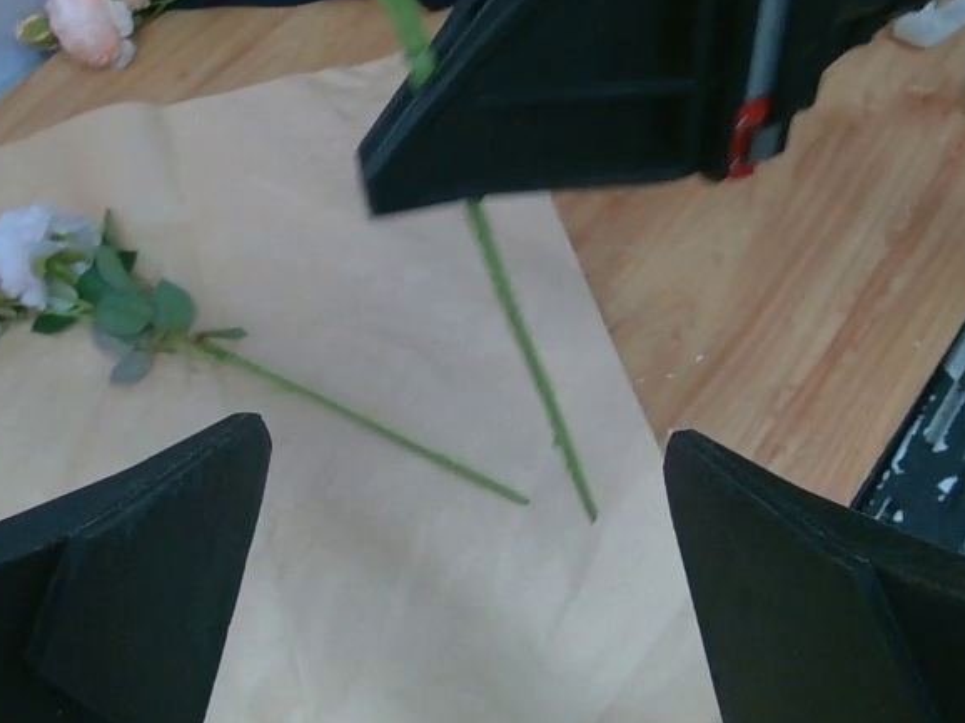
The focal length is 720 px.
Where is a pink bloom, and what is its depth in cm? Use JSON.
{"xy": [92, 20], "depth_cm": 56.5}
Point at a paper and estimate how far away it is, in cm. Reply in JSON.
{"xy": [456, 615], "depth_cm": 45.6}
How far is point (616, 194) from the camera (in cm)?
56.7
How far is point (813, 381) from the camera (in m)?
0.516
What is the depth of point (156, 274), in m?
0.529
